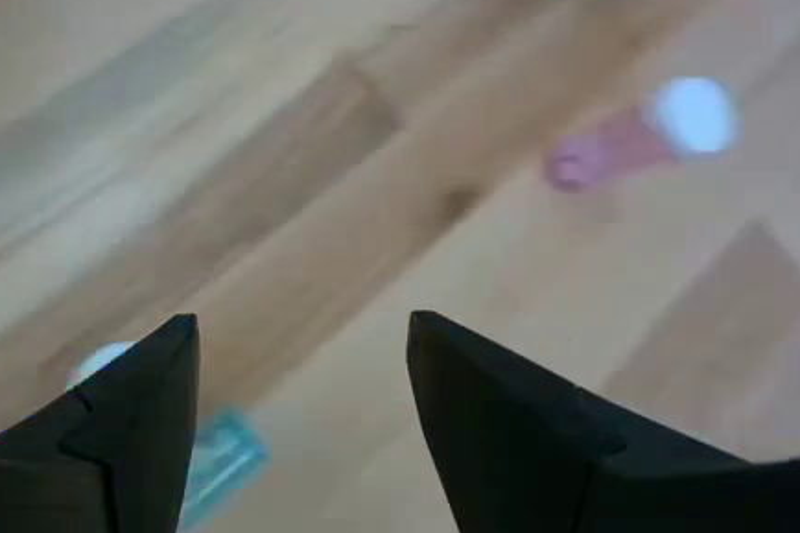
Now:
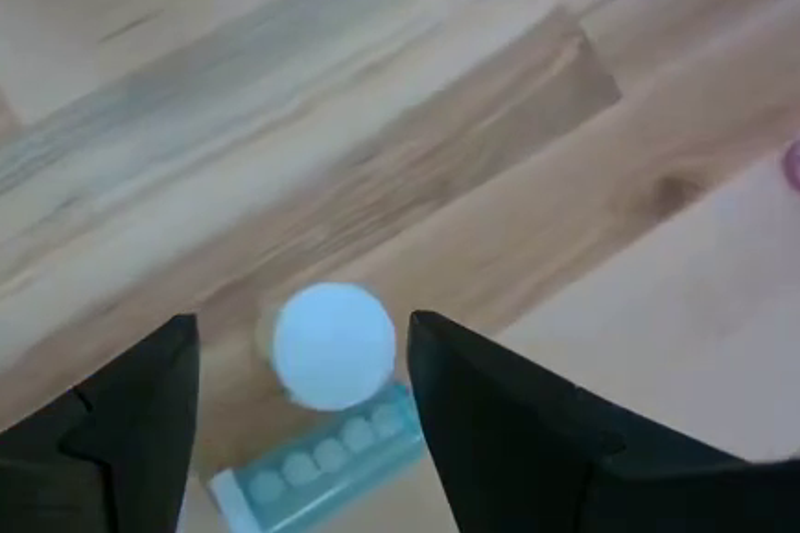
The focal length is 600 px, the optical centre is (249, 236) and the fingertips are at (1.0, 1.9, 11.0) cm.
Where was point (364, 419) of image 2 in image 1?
[205, 444]
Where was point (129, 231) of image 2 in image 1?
out of view
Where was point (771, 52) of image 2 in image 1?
[526, 71]
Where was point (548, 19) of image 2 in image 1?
[332, 66]
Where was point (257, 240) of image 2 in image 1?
[91, 297]
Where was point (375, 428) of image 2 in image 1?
[213, 451]
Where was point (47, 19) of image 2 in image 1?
out of view
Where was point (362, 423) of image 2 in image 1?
[203, 447]
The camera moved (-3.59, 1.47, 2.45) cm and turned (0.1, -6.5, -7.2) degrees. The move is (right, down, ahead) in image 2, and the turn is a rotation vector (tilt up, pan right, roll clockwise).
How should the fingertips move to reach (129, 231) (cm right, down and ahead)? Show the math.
Same point in image 1: out of view, so can't triangulate
Depth ≈ 18.4 cm
Right of the camera = (x − centre x) × depth / focal length = (129 − 249) × 18.4 / 600 = -3.7 cm
Down from the camera = (y − centre y) × depth / focal length = (231 − 236) × 18.4 / 600 = -0.2 cm
Offset = (right, down, depth) − fingertips = (-3.7, -0.2, 18.4) − (1.0, 1.9, 11.0) = (-4.7, -2.1, 7.4) cm
Is that point where the fingertips would close? no
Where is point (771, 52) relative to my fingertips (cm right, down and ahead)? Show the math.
Same point in image 1: (526, 71)
Lens distortion: small
With the camera's turn undone = (526, 71) rotated by (-0.1, 6.5, 7.2) degrees = (633, 104)
Disparity in x = 633 − 771 = -138 px
Pixels from centre = 633 − 249 = 384 px
Depth = (focal length × move right − pixels from centre × move ahead) / disparity = (600 × (-3.59) − 384 × 2.45) / (-138) = (-2154 − 940.8) / (-138) = -3094.8 / (-138) = 22.4 cm
Right of the camera ≈ 19.8 cm
Down from the camera ≈ -7.0 cm
Offset = (right, down, depth) − fingertips = (19.8, -7.0, 22.4) − (1.0, 1.9, 11.0) = (18.8, -8.9, 11.4) cm
Is that point where the fingertips would close? no
